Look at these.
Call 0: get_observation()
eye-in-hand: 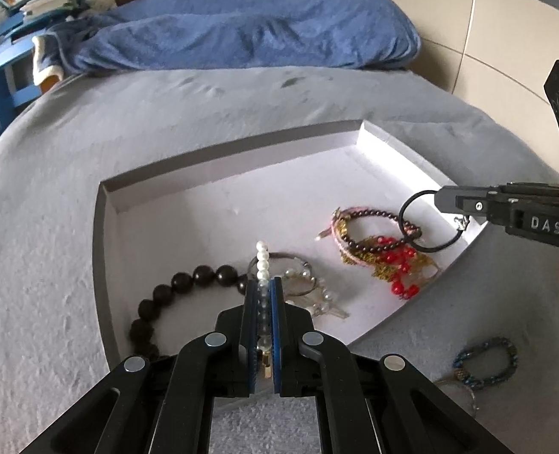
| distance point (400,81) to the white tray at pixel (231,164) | 76.0 cm |
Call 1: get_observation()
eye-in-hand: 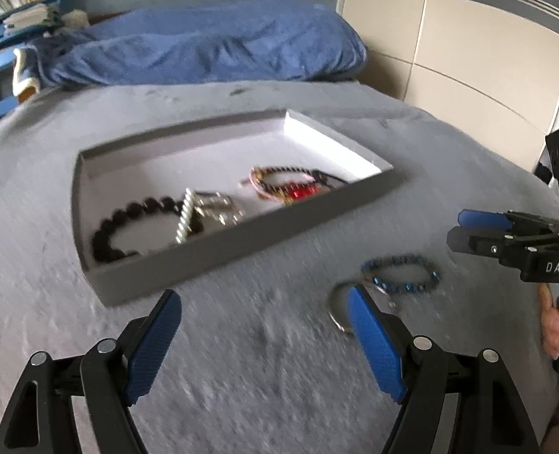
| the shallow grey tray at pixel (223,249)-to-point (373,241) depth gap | 5.3 cm |
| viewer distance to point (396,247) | 21.9 cm |
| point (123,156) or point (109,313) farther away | Point (123,156) |
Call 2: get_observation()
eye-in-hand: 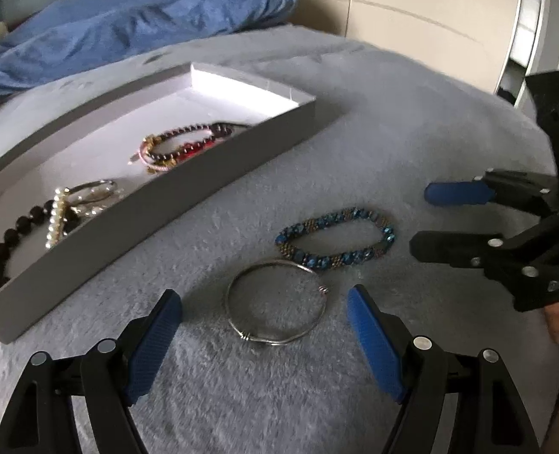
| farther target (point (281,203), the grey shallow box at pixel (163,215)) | Point (281,203) |
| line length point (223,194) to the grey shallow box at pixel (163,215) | 4.4 cm |
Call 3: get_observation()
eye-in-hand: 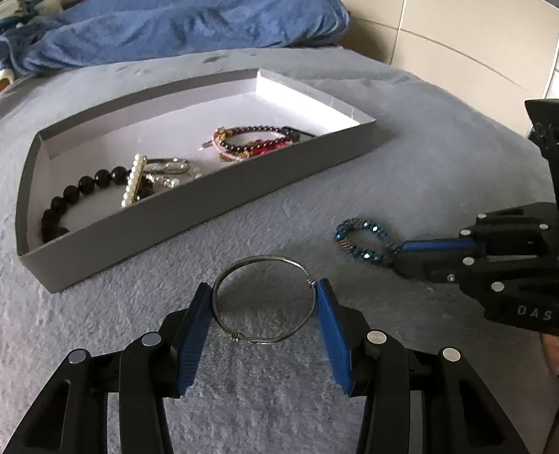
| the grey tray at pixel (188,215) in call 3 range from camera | 14.6 cm |
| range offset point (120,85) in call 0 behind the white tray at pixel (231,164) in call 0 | 26.9 cm |
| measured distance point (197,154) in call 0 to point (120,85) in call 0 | 53.1 cm |
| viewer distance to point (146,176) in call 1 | 25.1 cm |
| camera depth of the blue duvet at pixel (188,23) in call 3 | 64.9 cm |
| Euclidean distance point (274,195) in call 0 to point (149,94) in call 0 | 40.9 cm |
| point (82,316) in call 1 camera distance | 12.7 cm |
